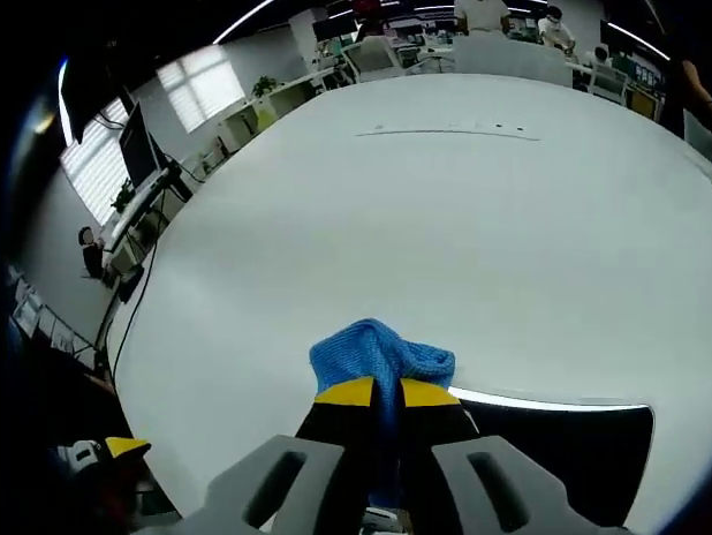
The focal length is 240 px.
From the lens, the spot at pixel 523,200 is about 0.192 meters away.
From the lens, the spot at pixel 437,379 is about 0.104 meters away.
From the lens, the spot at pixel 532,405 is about 0.093 meters away.
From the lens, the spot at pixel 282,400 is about 0.149 meters away.
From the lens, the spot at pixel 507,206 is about 0.193 meters away.
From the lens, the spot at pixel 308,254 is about 0.231 meters away.
